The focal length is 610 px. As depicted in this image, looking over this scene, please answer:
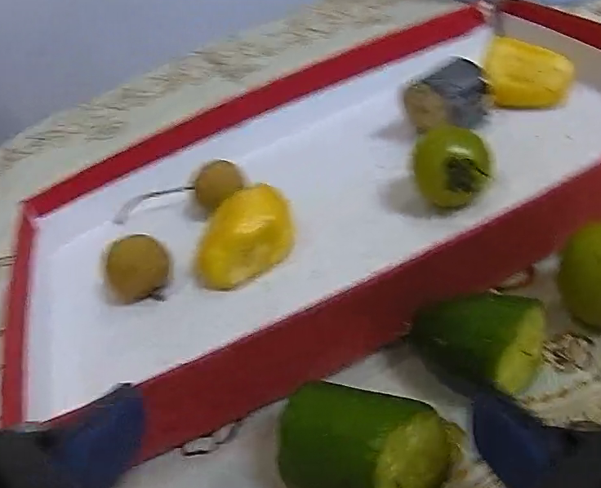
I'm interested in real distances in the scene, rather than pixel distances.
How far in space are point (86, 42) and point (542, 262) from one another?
111.4 centimetres

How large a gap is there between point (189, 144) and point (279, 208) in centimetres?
11.1

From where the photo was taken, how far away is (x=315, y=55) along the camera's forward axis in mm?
470

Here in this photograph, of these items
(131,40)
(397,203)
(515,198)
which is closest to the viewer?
(515,198)

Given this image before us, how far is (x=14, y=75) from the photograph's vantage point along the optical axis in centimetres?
113.9

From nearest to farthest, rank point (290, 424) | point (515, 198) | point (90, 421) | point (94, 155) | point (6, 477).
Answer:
point (6, 477) → point (90, 421) → point (290, 424) → point (515, 198) → point (94, 155)

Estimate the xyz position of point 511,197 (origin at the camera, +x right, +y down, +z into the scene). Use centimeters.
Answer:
(9.0, -2.0, 25.0)

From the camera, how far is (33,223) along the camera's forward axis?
319 mm

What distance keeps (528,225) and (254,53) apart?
1.244 feet

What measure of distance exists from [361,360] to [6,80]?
1.197m

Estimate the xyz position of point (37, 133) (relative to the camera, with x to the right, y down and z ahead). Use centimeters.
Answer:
(-24.4, -10.3, 52.5)

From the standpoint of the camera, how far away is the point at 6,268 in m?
0.337

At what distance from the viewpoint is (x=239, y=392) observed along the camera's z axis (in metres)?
0.187

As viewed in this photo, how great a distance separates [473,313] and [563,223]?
0.057 m

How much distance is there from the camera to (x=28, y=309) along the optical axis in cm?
25.5

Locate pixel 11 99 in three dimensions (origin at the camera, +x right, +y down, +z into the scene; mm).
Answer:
(-612, -306, 1166)

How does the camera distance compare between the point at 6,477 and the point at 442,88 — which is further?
the point at 442,88

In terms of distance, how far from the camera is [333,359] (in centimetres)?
19.3

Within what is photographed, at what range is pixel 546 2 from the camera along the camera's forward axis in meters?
0.436

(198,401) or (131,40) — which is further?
(131,40)

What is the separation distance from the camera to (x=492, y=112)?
30.8 centimetres

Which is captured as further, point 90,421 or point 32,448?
point 90,421

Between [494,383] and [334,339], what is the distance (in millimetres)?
52
